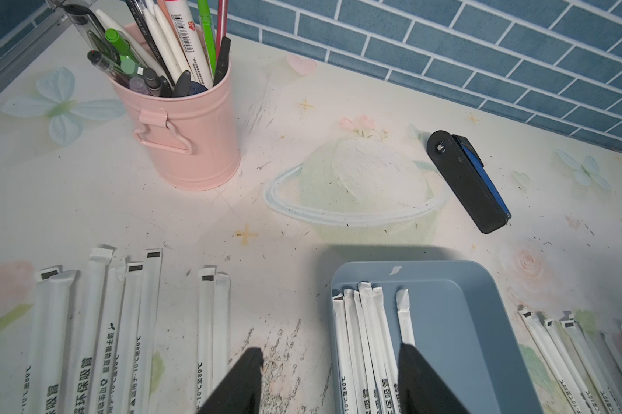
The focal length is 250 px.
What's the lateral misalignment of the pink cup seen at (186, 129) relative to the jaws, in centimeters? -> Around 12.0 cm to the left.
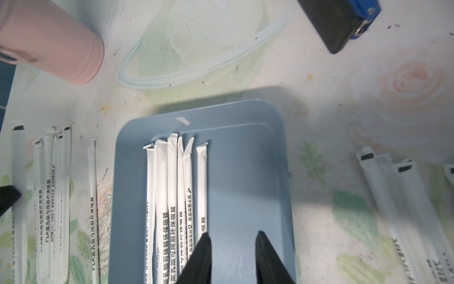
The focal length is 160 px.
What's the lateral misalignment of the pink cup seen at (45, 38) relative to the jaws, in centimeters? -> Around 24.1 cm to the left.
